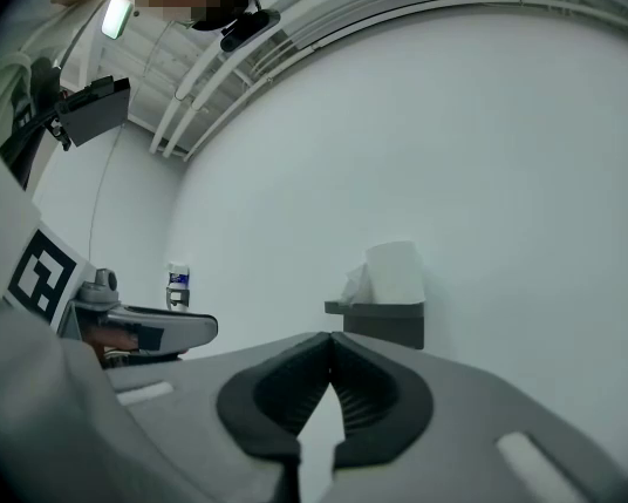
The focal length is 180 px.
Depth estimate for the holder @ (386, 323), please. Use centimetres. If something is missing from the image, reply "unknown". ~31.5 cm.
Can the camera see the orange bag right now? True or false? False.
